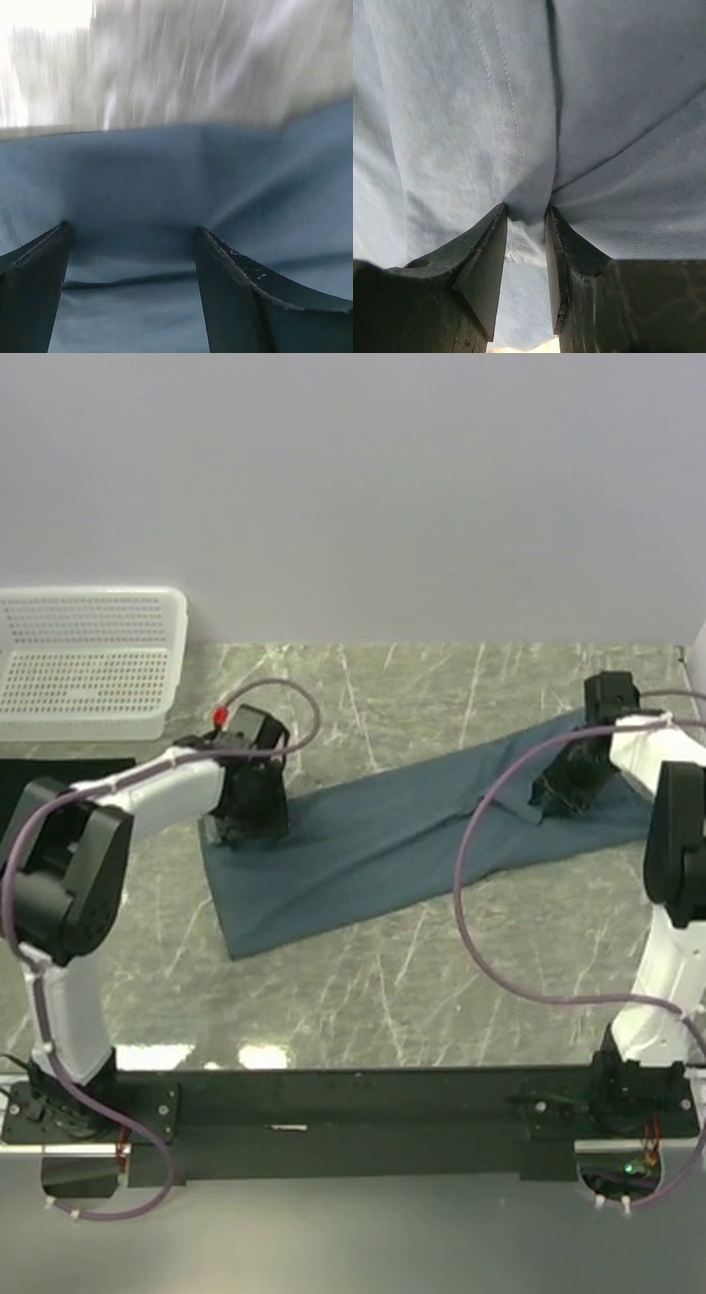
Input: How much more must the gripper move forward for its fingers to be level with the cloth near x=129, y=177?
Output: 1.2 centimeters
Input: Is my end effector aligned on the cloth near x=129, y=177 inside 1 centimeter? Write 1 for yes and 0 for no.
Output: 0
